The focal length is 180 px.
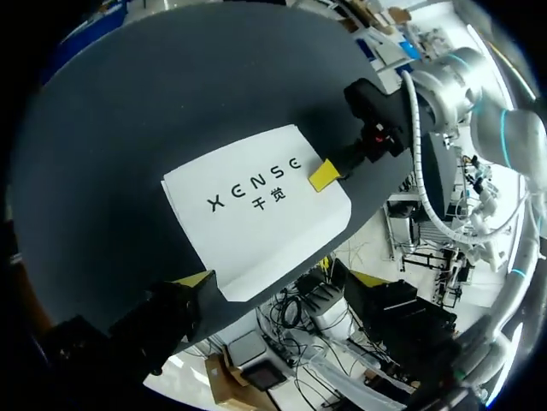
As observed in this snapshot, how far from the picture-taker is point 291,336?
0.947 metres

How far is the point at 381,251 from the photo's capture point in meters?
1.629

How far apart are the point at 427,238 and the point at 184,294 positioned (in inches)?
82.70

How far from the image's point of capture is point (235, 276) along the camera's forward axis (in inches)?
6.26

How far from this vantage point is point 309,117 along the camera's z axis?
30.9cm

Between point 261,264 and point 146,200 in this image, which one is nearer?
point 261,264

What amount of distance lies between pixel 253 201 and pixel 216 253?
0.215ft

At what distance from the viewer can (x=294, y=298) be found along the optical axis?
1.047 metres

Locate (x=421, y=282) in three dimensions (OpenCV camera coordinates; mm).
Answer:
(2608, 1308, 2404)

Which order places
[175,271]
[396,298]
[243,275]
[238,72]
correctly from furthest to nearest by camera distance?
[238,72] > [175,271] > [243,275] > [396,298]

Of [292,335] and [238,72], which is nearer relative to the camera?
[238,72]

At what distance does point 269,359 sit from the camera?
0.748 meters

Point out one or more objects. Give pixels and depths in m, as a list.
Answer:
- box [256, 205]: 0.186 m

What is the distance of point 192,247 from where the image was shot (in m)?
0.225

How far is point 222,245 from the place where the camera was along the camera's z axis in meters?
0.165

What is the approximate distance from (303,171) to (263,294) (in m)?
0.199

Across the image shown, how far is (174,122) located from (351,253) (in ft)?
4.907

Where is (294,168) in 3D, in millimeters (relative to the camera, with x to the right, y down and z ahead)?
(16, -53, 214)
